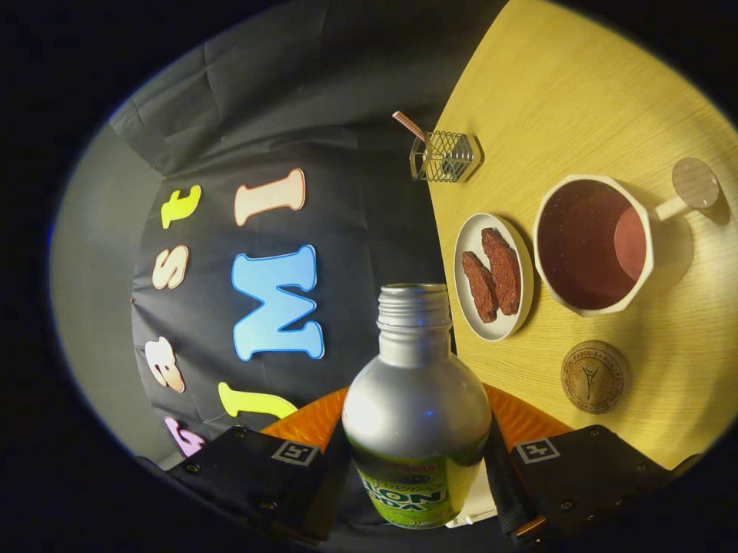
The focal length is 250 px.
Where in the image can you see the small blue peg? not visible
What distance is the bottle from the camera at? ~76 mm
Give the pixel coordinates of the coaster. column 593, row 376
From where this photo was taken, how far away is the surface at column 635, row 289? ~55 mm
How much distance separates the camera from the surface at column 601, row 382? ~128 mm
